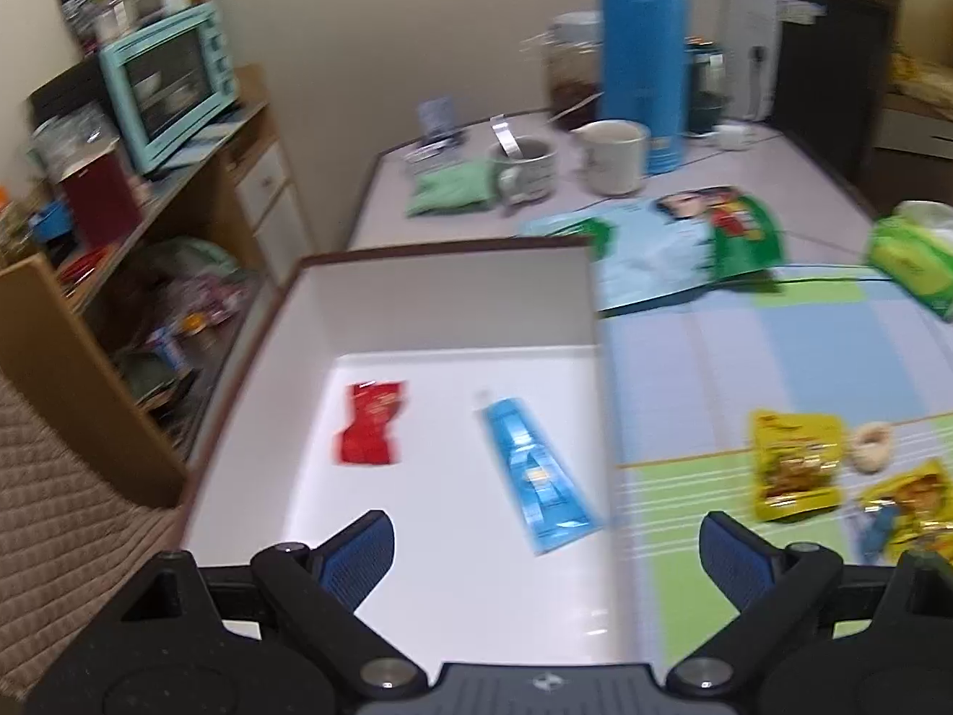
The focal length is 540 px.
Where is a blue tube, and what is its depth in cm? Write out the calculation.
Pixel: (539, 477)
Endpoints: (508, 483), (558, 461)
Apparent span = sqrt((558 - 508)^2 + (483 - 461)^2) = 55 px
Actual span ≈ 3.9 cm
Depth = focal length * actual span / apparent span = 540 * 3.9 / 55 = 38.3 cm
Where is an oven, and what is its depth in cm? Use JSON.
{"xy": [167, 84], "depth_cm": 81.3}
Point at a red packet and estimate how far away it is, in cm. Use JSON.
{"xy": [370, 423], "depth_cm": 41.3}
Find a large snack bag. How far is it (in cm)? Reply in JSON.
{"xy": [673, 246], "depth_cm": 51.1}
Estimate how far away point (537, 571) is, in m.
0.345
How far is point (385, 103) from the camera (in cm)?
120.2
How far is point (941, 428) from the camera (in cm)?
40.2
